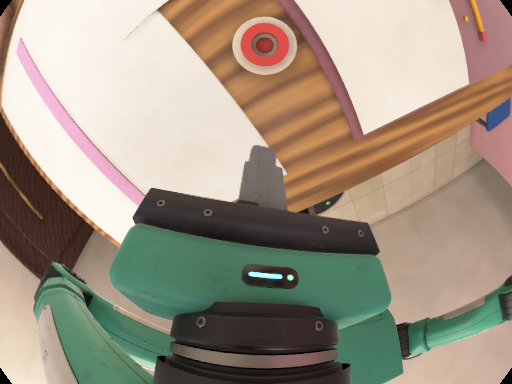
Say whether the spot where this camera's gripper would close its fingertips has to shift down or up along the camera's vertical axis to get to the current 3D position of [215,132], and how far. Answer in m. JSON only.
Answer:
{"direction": "up", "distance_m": 0.076}

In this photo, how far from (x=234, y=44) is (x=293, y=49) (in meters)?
0.082

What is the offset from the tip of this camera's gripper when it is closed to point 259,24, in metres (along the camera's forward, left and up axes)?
(0.010, 0.001, 0.183)

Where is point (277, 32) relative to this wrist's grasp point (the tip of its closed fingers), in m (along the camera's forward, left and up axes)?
(0.017, -0.023, 0.174)

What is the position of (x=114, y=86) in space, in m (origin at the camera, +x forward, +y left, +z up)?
(0.248, 0.274, 0.205)

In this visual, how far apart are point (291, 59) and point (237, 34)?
8.4cm

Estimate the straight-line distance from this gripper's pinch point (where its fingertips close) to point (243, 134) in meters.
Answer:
0.178

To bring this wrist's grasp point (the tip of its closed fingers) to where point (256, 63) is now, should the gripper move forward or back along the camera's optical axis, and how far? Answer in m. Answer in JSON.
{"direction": "forward", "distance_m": 0.047}

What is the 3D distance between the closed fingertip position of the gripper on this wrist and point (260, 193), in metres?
0.063

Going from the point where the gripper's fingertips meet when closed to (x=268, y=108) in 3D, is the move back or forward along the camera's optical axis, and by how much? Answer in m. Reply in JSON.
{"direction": "forward", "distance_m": 0.130}

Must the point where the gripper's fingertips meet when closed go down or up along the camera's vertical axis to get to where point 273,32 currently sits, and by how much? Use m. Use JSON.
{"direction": "up", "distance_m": 0.174}

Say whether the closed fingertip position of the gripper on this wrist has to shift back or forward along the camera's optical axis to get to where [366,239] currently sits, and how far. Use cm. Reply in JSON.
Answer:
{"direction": "back", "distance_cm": 8.5}

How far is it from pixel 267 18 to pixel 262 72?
84 mm

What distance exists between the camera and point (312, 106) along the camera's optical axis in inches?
11.19

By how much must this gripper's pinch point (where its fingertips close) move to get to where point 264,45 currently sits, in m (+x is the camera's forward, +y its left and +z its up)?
(0.041, -0.007, 0.171)

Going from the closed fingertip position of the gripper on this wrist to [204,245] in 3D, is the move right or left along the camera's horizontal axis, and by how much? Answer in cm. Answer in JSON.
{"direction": "left", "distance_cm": 2.3}

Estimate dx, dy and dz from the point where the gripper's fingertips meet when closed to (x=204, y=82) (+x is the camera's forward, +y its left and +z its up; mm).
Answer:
(99, 89, 147)

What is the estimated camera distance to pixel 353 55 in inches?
8.12

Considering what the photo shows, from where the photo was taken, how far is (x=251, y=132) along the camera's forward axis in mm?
319

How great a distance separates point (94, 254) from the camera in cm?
103.7
